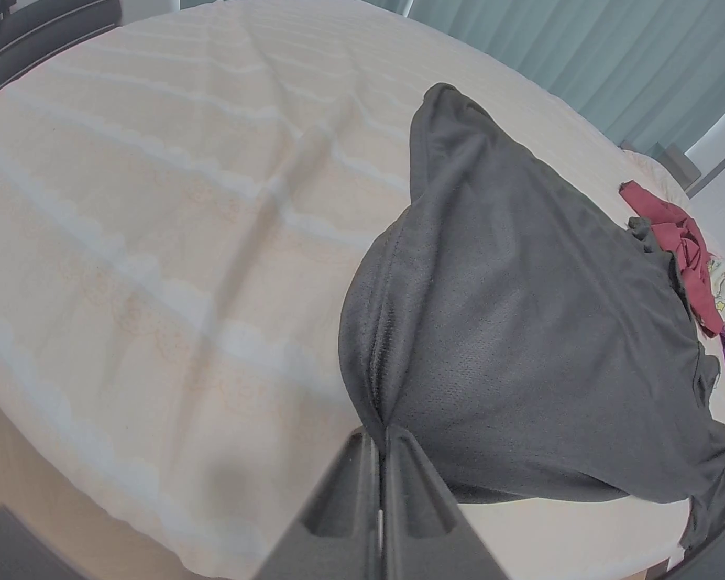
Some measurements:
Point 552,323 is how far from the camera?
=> 6.3 in
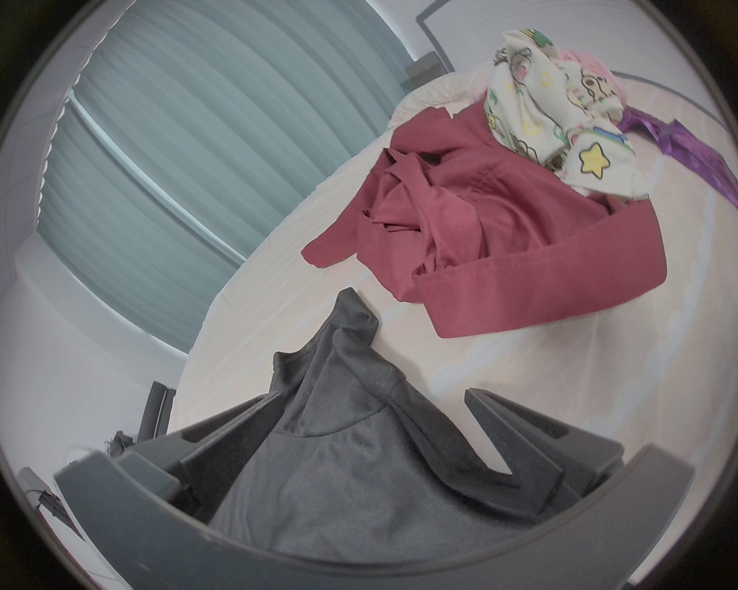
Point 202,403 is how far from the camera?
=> 14.1 in
